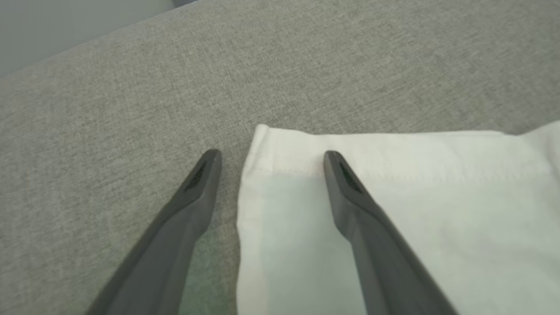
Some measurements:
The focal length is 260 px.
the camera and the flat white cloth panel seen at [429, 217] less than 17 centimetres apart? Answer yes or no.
Yes
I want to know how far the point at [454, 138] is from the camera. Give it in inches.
4.6 inches
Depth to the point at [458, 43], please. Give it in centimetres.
13.5 centimetres
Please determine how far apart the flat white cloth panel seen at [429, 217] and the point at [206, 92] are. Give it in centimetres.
11.2 centimetres
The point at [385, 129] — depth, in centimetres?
11.8 centimetres
